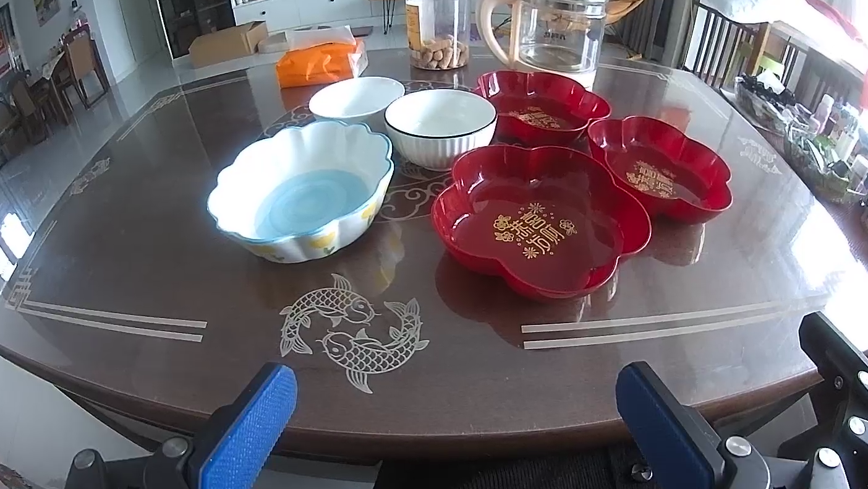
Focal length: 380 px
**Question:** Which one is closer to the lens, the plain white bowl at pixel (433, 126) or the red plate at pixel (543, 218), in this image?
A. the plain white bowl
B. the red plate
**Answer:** B.

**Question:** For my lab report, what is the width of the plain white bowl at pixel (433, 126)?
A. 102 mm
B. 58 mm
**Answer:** A.

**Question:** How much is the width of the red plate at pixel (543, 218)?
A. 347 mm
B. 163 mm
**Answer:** B.

